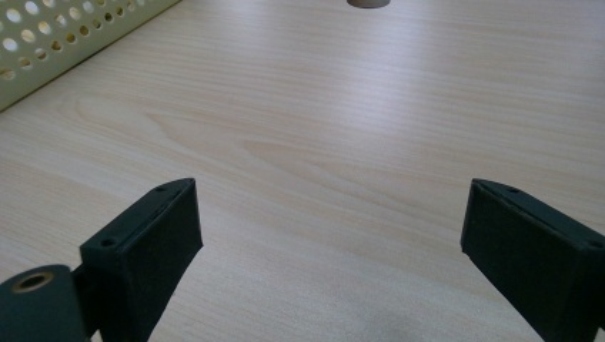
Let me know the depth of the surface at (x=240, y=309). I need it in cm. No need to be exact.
About 14 centimetres from the camera.
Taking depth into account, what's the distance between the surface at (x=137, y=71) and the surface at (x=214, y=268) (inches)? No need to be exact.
It comes to 8 inches.
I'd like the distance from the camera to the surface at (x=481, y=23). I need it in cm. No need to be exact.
Around 31 centimetres.
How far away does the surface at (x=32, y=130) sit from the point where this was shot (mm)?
I'd estimate 227 millimetres.
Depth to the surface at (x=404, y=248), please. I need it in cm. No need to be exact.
Maybe 15 centimetres.
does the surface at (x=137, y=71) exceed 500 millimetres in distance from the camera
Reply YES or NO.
NO
